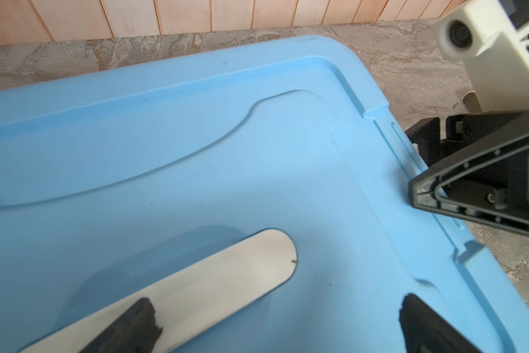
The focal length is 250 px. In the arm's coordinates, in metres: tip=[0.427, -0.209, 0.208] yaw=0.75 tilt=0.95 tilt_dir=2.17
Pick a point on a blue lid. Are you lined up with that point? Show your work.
Blue lid: pixel (99, 177)
Where the gripper would land if lowered vertically: (266, 311)
Error right in the picture ~ -0.080 m
Error up in the picture ~ 0.052 m
Picture right, in the arm's axes = (cos(yaw), sin(yaw)) = (cos(0.75), sin(0.75)) = (0.732, 0.682)
Picture up, in the arm's axes = (-sin(yaw), cos(yaw)) = (-0.682, 0.732)
Move = error right * picture right + error up * picture up = -0.080 * (0.732, 0.682) + 0.052 * (-0.682, 0.732) = (-0.094, -0.016) m
Goal = tip + move = (0.427, -0.209) + (-0.094, -0.016) = (0.333, -0.225) m
Length of the move = sqrt((-0.094)**2 + (-0.016)**2) = 0.095 m
Lined up (within 0.02 m)? 0.095 >= 0.02, so no
